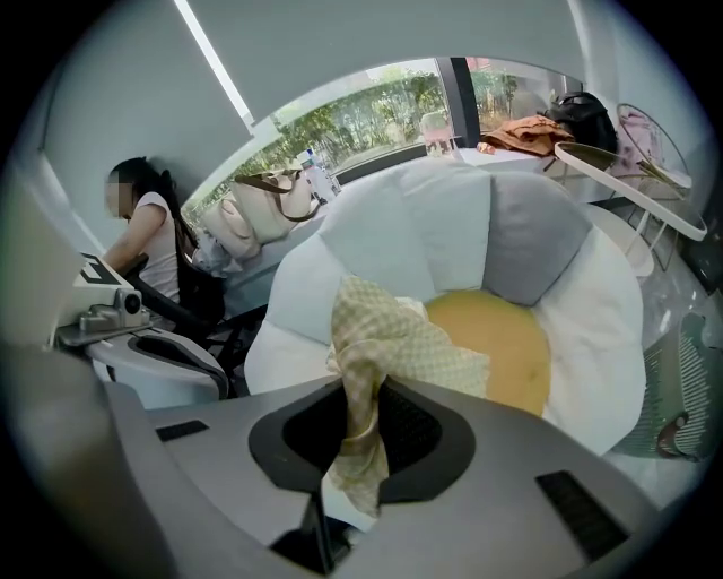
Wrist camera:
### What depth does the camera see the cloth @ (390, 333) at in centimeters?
10.5cm

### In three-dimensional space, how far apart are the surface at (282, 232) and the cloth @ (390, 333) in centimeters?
60.7cm

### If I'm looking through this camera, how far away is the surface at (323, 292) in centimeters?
39.0cm

